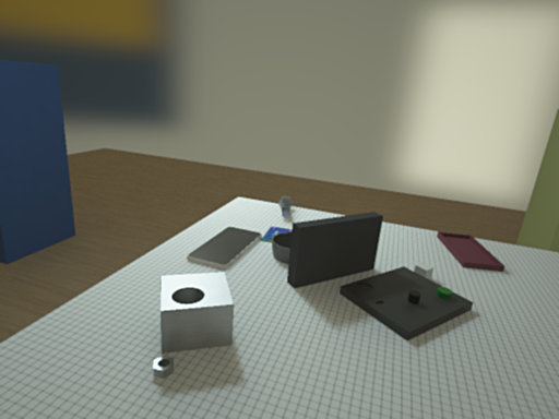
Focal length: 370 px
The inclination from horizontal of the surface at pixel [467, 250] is 1 deg.
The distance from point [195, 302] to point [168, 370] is 0.088 m.
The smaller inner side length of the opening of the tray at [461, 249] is 0.065 m.
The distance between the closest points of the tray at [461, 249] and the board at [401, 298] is 0.124 m.
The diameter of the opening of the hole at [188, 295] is 0.038 m.
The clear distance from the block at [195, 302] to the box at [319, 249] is 0.116 m.
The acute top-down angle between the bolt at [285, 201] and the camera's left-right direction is 90 deg.
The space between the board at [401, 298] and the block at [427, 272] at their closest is 0.008 m.
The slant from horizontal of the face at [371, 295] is 5 deg.
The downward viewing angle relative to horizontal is 18 deg.
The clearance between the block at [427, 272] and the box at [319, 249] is 0.065 m.
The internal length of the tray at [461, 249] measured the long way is 0.142 m.
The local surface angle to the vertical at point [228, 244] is 90 deg.
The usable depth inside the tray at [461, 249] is 0.008 m.
